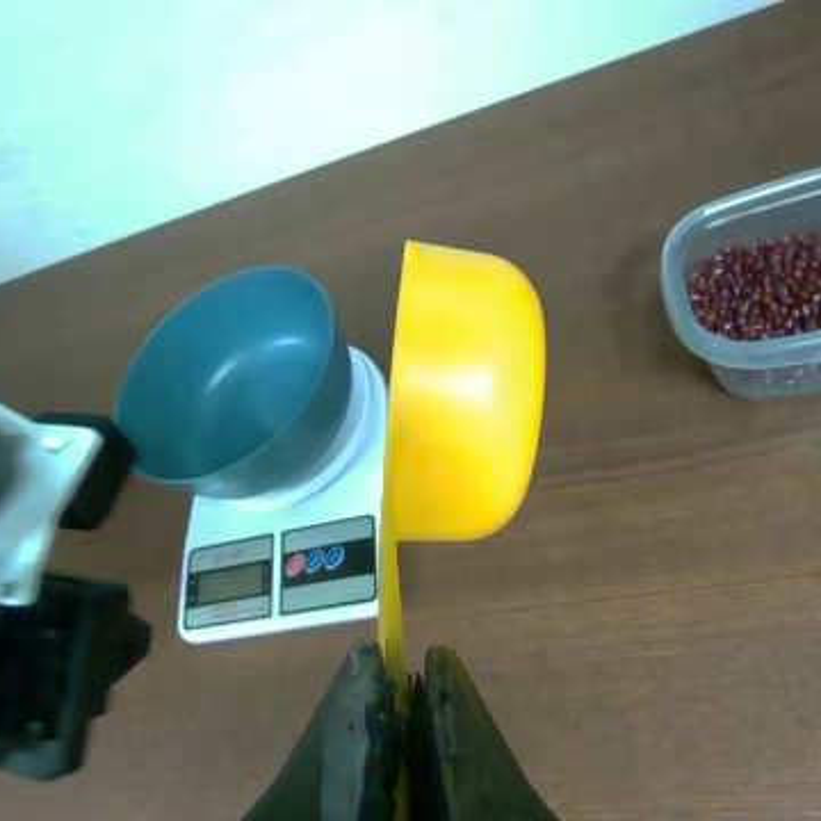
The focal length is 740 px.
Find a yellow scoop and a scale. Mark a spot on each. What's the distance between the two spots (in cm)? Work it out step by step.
Yellow scoop: at (468, 372), depth ≈ 13.5 cm
Scale: at (279, 573), depth ≈ 48.1 cm
Gap across the image ≈ 14.9 cm
Depth gap = 48.1 − 13.5 = 34.6 cm
Total distance = √(gap across the image² + depth gap²) = √(14.9² + 34.6²) = 37.7 cm
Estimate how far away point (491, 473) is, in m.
0.14
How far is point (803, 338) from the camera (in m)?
0.37
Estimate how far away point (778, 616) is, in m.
0.37
